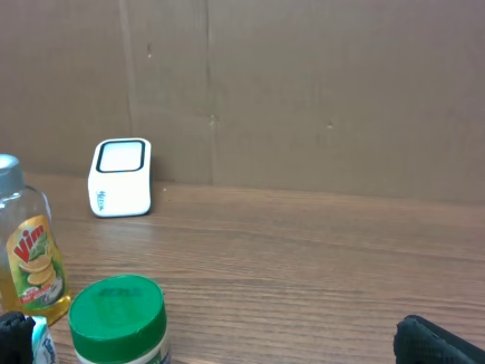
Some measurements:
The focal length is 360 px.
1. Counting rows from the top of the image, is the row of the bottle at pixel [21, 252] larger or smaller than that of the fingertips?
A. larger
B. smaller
B
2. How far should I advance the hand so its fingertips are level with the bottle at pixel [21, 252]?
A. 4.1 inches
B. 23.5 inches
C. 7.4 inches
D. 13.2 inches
C
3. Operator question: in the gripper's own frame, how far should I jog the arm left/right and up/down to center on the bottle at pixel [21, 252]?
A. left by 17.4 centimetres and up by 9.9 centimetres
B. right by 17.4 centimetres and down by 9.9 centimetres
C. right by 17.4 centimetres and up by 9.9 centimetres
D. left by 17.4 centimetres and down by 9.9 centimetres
D
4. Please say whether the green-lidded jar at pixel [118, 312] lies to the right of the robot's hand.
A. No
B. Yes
A
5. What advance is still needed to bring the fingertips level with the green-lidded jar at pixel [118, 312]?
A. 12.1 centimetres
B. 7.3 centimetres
A
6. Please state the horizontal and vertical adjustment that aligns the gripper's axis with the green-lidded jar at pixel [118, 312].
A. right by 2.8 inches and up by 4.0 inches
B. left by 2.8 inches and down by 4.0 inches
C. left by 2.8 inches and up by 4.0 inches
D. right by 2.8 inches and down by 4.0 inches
B
